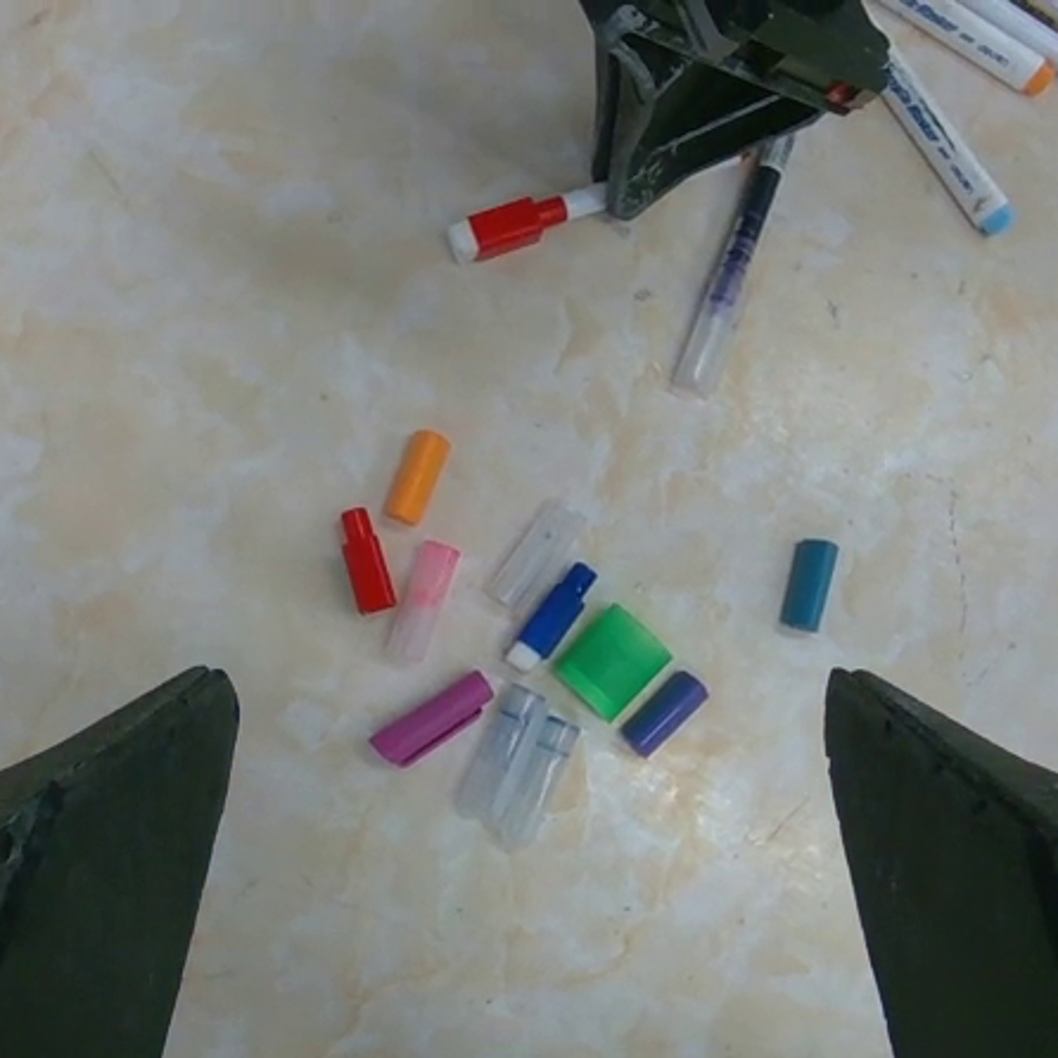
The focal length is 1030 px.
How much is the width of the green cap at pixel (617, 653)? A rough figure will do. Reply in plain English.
Best guess: 3 cm.

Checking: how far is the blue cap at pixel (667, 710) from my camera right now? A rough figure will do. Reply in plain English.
It's roughly 33 cm from the lens.

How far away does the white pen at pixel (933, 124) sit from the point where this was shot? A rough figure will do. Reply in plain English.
It's about 37 cm away.

